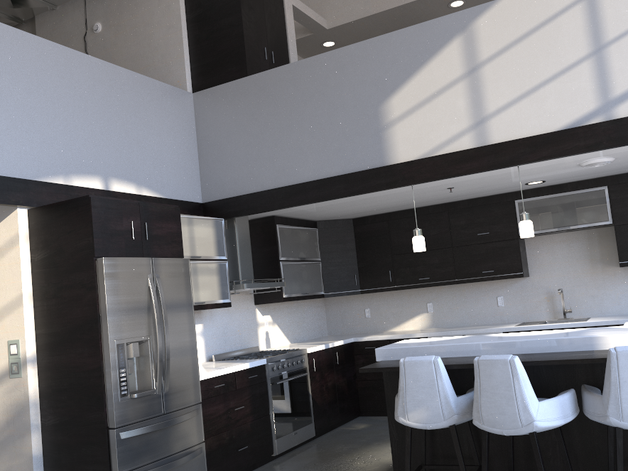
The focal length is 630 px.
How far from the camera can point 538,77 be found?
4663mm

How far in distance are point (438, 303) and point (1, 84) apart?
5.02m

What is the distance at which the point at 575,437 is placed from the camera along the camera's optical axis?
12.8 ft

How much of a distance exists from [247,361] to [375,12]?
4379 millimetres

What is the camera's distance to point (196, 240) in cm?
543

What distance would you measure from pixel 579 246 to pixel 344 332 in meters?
2.96

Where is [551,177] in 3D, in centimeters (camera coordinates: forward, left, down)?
(601, -227, -55)

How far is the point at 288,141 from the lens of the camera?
18.7 feet

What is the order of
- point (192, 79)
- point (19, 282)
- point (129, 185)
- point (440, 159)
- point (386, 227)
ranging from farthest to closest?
point (386, 227) > point (192, 79) > point (129, 185) > point (440, 159) > point (19, 282)

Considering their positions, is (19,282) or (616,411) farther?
(19,282)

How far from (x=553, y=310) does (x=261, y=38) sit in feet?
13.7

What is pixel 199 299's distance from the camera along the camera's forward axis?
5.36m

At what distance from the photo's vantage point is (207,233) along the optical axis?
5.59 metres

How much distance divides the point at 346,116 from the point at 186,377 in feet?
8.29

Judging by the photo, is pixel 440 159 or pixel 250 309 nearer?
pixel 440 159

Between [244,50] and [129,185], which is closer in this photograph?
[129,185]

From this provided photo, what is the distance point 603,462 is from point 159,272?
3161 millimetres

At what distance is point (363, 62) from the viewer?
5358 millimetres

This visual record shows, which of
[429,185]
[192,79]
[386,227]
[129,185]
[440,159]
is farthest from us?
[386,227]

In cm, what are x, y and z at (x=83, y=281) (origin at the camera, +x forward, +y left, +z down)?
(414, 151, 30)

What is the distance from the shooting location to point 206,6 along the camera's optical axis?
6.27 m

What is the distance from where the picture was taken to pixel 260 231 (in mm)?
6687

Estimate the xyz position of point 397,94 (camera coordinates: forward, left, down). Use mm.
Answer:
(5198, -688, -1164)
